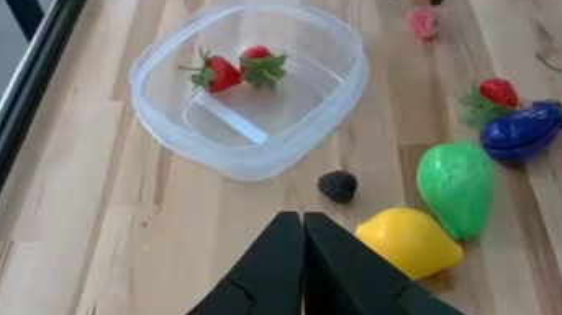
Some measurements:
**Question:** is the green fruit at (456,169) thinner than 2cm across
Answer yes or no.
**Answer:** no

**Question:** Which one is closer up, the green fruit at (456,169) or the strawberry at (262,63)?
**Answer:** green fruit

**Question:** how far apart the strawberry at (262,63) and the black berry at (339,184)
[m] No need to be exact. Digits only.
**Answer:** 0.15

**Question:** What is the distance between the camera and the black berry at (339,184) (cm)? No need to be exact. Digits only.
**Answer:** 38

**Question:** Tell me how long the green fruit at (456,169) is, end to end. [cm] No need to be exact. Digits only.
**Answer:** 6

